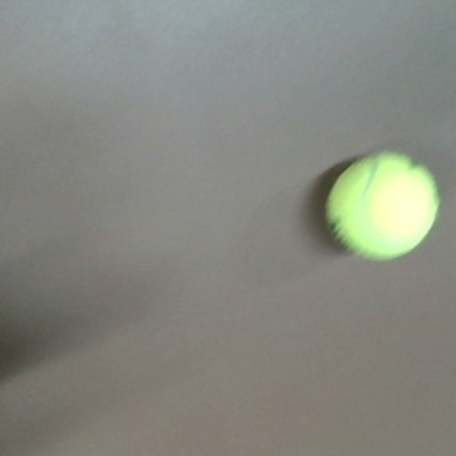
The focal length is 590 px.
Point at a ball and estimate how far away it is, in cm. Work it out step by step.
Location: (382, 205)
Edge pixels: (348, 248), (416, 162)
Span in the image = sqrt((416 - 348)**2 + (248 - 162)**2) = 110 px
Real span ~ 6.9 cm
Depth = focal length * real span / span in the image = 590 * 6.9 / 110 = 37.0 cm
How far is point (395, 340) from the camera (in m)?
0.477
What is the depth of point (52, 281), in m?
0.402
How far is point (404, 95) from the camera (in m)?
0.399
